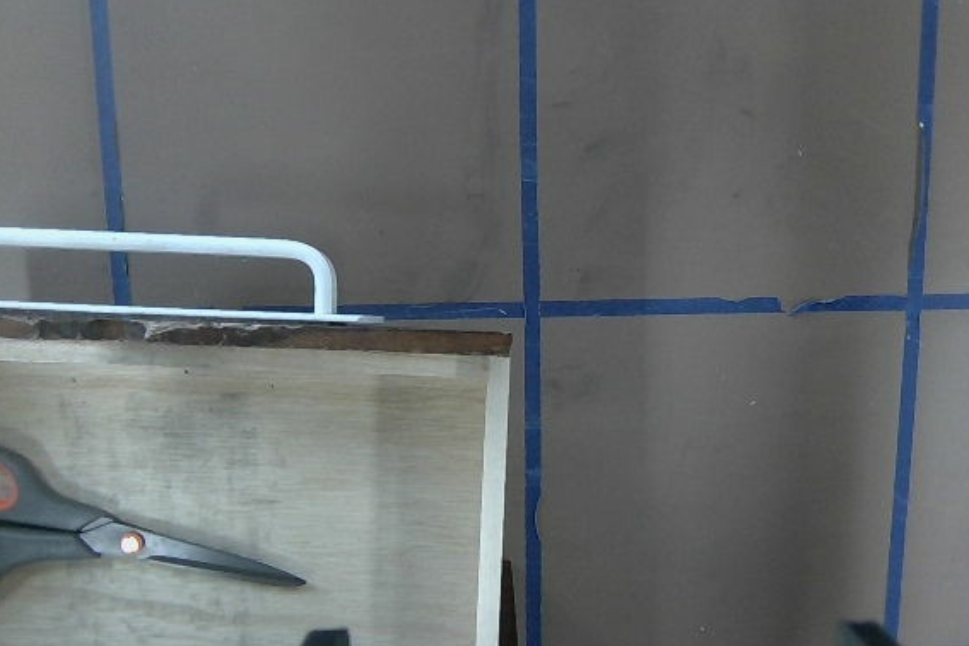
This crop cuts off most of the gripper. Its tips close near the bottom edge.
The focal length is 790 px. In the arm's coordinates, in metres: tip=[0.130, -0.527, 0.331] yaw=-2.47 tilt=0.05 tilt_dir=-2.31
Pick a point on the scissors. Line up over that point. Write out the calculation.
Scissors: pixel (29, 522)
Going straight down, the gripper lands at: (526, 395)
Offset right in the picture ≈ -0.231 m
Offset up in the picture ≈ -0.034 m
Picture right, in the arm's axes = (cos(yaw), sin(yaw)) = (cos(-2.47), sin(-2.47)) = (-0.783, -0.622)
Picture up, in the arm's axes = (-sin(yaw), cos(yaw)) = (0.622, -0.783)
Move = offset right · picture right + offset up · picture up = -0.231 · (-0.783, -0.622) + (-0.034) · (0.622, -0.783) = (0.160, 0.170) m
Target = tip + move = (0.130, -0.527) + (0.160, 0.170) = (0.290, -0.357) m
Distance to move = √(0.160² + 0.170²) = 0.233 m
Lined up before the move (within 0.02 m)? 0.233 ≥ 0.02, so no
